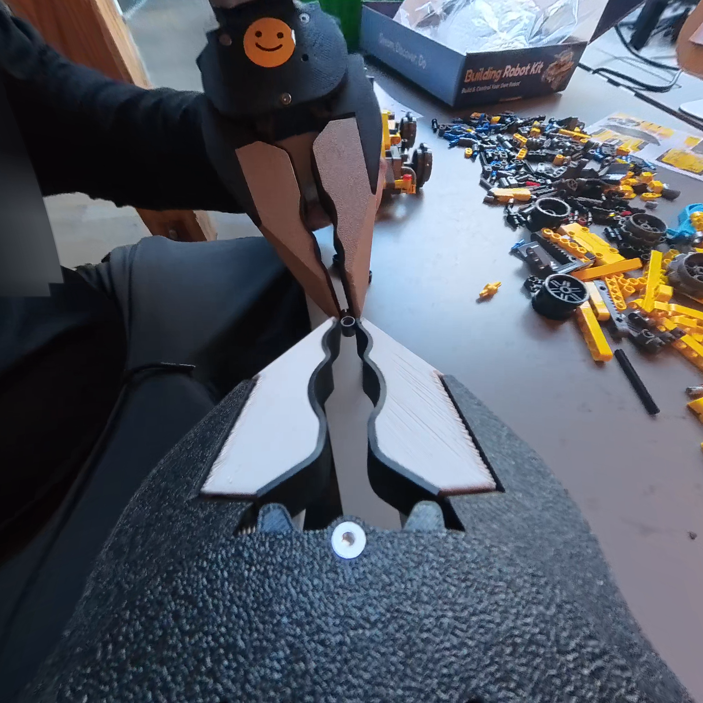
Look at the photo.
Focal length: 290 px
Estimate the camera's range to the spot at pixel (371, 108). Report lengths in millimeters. 150 millimeters
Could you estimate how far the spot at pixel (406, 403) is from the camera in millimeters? 86 millimeters
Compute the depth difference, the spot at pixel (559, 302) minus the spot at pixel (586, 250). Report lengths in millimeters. -40 millimeters
